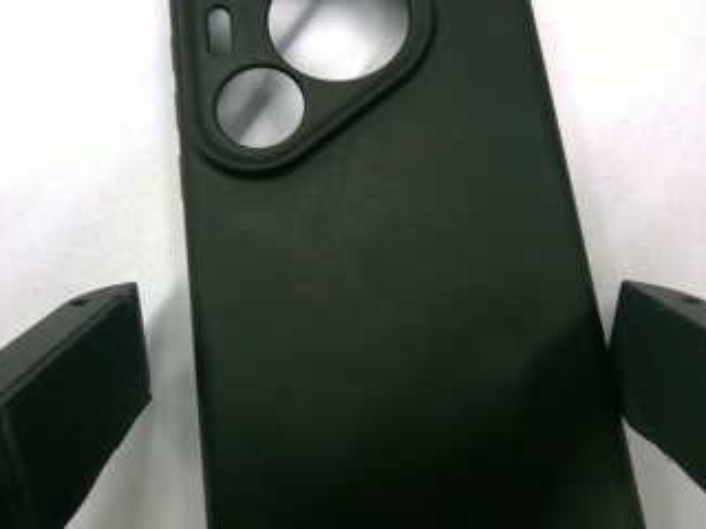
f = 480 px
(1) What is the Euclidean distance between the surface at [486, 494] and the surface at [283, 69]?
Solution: Approximately 9.1 cm
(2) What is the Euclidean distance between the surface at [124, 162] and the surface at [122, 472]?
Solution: Approximately 6.9 cm
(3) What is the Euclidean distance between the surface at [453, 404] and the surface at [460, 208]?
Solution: Approximately 3.6 cm
